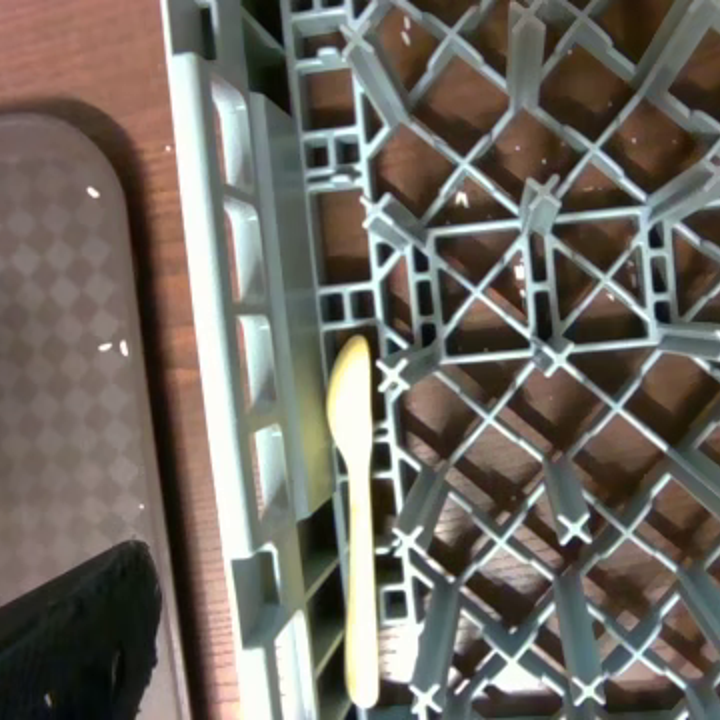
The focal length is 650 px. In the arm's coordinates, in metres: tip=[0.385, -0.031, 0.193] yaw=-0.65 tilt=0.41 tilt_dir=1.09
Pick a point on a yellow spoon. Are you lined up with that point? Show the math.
Yellow spoon: at (351, 421)
Where the gripper would land: (490, 430)
Gap right in the picture: about -0.057 m
Gap up in the picture: about 0.004 m
Picture right, in the arm's axes = (cos(yaw), sin(yaw)) = (cos(-0.65), sin(-0.65)) = (0.796, -0.605)
Picture up, in the arm's axes = (-sin(yaw), cos(yaw)) = (0.605, 0.796)
Move = gap right * picture right + gap up * picture up = -0.057 * (0.796, -0.605) + 0.004 * (0.605, 0.796) = (-0.043, 0.038) m
New position = tip + move = (0.385, -0.031) + (-0.043, 0.038) = (0.342, 0.007) m
Distance to move = sqrt((-0.043)^2 + 0.038^2) = 0.057 m
Lined up (within 0.02 m)? 0.057 >= 0.02, so no
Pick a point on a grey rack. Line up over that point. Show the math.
Grey rack: at (267, 301)
Where the gripper would land: (490, 430)
Gap right in the picture: about -0.080 m
Gap up in the picture: about 0.052 m
Picture right, in the arm's axes = (cos(yaw), sin(yaw)) = (cos(-0.65), sin(-0.65)) = (0.796, -0.605)
Picture up, in the arm's axes = (-sin(yaw), cos(yaw)) = (0.605, 0.796)
Move = gap right * picture right + gap up * picture up = -0.080 * (0.796, -0.605) + 0.052 * (0.605, 0.796) = (-0.032, 0.090) m
New position = tip + move = (0.385, -0.031) + (-0.032, 0.090) = (0.353, 0.059) m
Distance to move = sqrt((-0.032)^2 + 0.090^2) = 0.096 m
Lined up before moving (within 0.02 m)? 0.096 >= 0.02, so no
